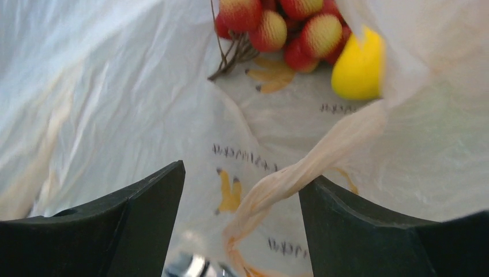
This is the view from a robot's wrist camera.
[request] Could you tell me how far apart the yellow fruit at pixel (357, 76) and the plastic bag at pixel (410, 148) really are?
A: 47 millimetres
B: 79 millimetres
[reply] B
[request] Edge to edge, how wide is the yellow fruit at pixel (357, 76)?
A: 38 millimetres
B: 18 millimetres
[reply] A
[request] Estimate the distance between the camera and the plastic bag at pixel (410, 148).
A: 1450 millimetres
B: 217 millimetres
C: 409 millimetres
D: 770 millimetres
[reply] B
[request] Give the true size of the yellow fruit at pixel (357, 76) along its longest axis.
A: 128 millimetres
B: 62 millimetres
[reply] B
